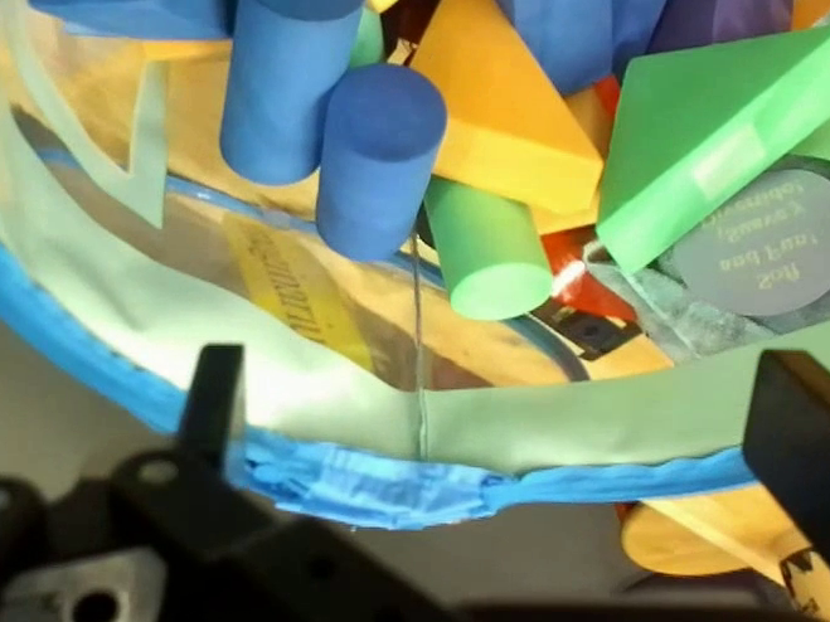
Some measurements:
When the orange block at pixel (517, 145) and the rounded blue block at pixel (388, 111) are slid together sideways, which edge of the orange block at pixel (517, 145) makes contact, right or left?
Left
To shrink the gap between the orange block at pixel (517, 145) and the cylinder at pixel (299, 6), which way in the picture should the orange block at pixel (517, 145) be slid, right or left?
Left
